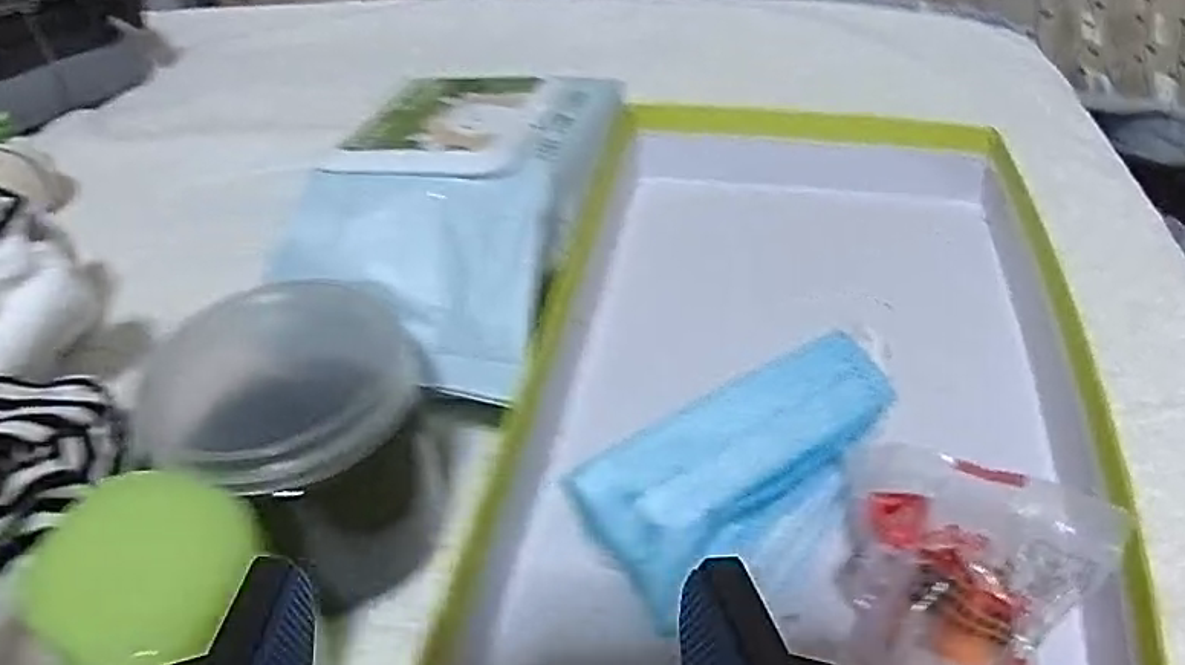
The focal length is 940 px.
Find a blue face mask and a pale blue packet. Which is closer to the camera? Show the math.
Blue face mask: pixel (743, 468), depth ≈ 20.6 cm
Pale blue packet: pixel (456, 234), depth ≈ 26.0 cm
Depths: 20.6 < 26.0
Closer: blue face mask
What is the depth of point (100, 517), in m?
0.184
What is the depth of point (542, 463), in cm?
25.2
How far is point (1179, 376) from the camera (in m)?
0.251
